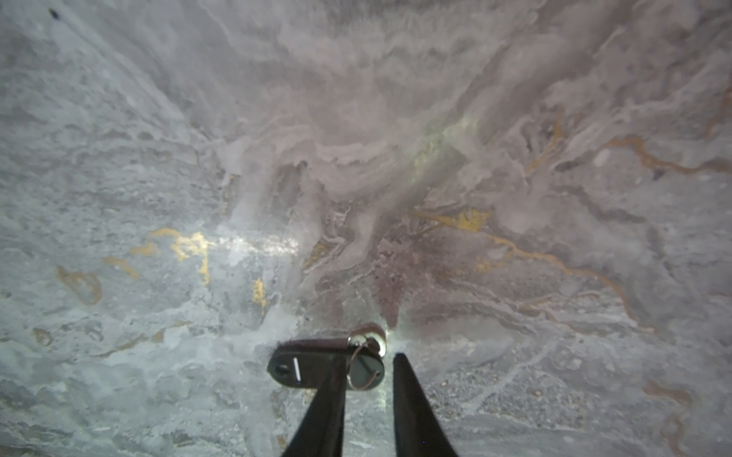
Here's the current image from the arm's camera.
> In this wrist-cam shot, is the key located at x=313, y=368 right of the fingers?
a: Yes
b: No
b: No
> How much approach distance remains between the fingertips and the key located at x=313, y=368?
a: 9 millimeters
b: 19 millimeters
a: 9 millimeters
